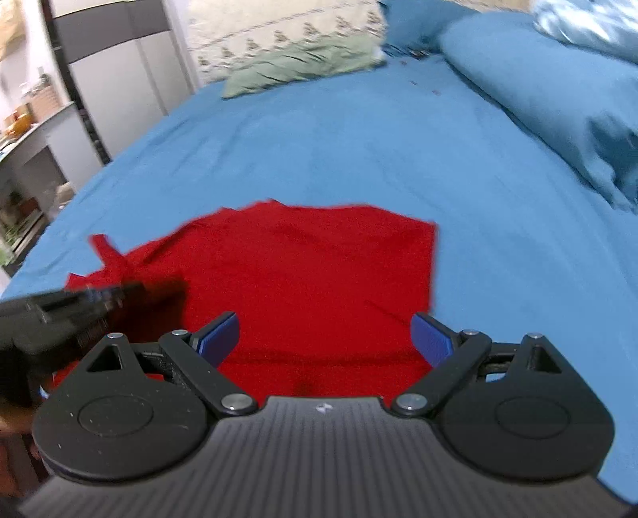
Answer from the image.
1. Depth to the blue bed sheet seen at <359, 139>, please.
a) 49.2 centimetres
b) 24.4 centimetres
a)
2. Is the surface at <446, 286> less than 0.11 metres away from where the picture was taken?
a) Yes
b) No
b)
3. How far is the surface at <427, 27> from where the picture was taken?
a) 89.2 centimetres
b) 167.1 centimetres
a)
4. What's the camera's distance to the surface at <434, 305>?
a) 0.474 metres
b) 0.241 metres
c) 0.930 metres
b)
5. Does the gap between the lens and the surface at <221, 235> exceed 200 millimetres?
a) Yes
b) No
a)
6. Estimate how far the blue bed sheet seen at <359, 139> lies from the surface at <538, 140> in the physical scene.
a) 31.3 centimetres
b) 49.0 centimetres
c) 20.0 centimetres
a)
